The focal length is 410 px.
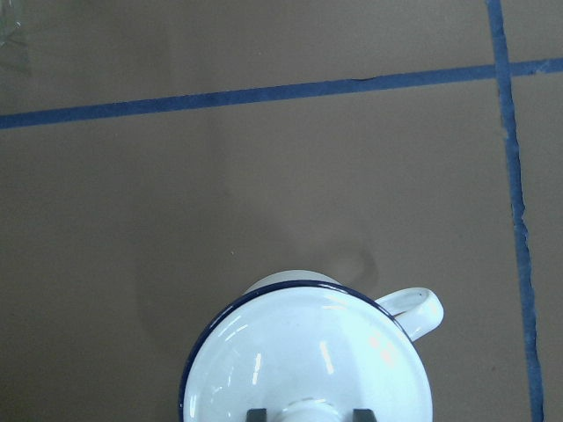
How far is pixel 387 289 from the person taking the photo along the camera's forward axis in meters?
0.283

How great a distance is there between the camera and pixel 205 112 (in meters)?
0.286

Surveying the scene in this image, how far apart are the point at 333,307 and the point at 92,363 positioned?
0.200 meters

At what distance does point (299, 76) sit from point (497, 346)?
233 millimetres

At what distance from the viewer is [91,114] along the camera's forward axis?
287 millimetres

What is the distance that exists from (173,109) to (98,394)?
0.677 ft

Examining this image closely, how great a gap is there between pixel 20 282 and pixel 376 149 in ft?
0.872

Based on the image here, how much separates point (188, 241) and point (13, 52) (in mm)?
184

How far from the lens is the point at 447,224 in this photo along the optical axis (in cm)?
28.3

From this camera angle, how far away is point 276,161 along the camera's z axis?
285 mm

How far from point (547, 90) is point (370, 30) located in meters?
0.130

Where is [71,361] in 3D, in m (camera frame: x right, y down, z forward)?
(-0.147, 0.104, 0.285)

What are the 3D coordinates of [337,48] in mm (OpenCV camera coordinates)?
(39, -115, 285)

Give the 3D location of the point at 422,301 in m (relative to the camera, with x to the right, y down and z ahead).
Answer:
(0.075, 0.047, 0.217)

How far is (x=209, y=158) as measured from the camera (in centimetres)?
28.6

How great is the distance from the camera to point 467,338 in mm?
282

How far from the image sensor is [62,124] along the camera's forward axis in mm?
288

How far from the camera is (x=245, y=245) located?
285mm
